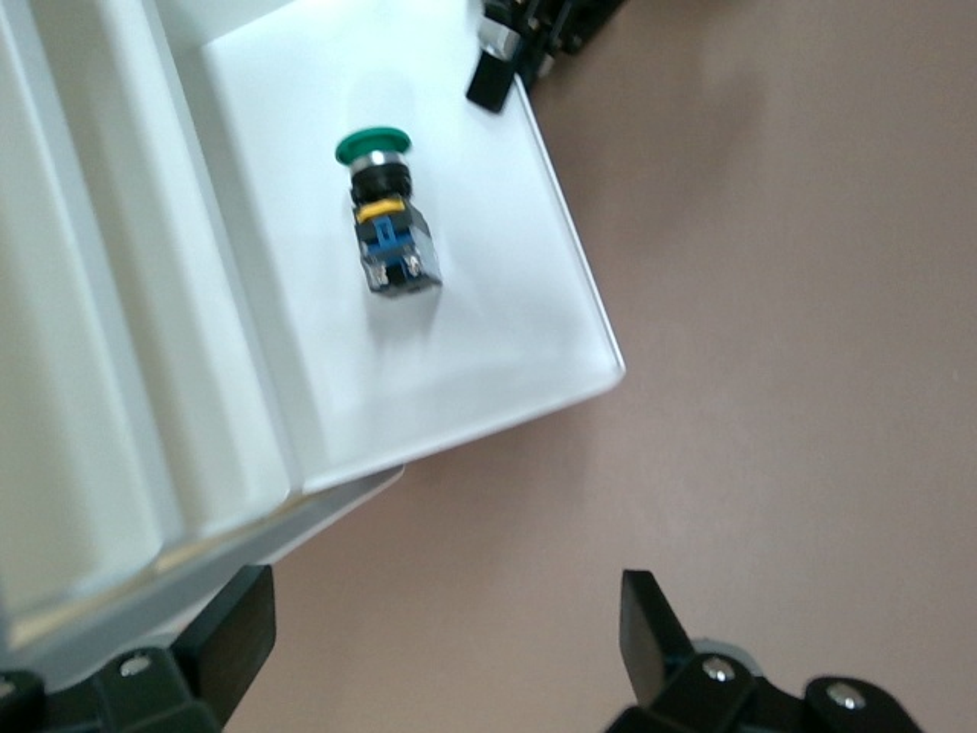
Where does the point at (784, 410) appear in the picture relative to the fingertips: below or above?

above

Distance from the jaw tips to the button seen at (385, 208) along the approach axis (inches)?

5.5 inches

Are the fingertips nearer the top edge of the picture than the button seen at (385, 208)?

no

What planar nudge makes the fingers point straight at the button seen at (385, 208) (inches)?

left 1.6 inches, up 4.8 inches

